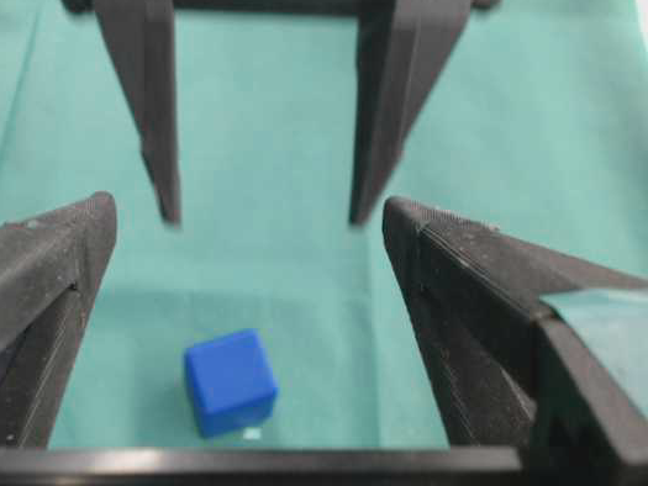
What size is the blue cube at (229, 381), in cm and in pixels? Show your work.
Real span ≈ 5.0 cm
Opposite edges: (217, 340), (243, 427)
Span in pixels = sqrt((243 - 217)^2 + (427 - 340)^2) = 91 px
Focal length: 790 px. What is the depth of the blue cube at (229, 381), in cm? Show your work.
Depth = focal length * real span / span in pixels = 790 * 5.0 / 91 = 43.4 cm
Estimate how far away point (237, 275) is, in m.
0.478
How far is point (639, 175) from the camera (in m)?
0.542
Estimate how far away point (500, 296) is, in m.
0.108
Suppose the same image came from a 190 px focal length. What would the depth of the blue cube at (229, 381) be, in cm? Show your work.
Depth = focal length * real span / span in pixels = 190 * 5.0 / 91 = 10.4 cm
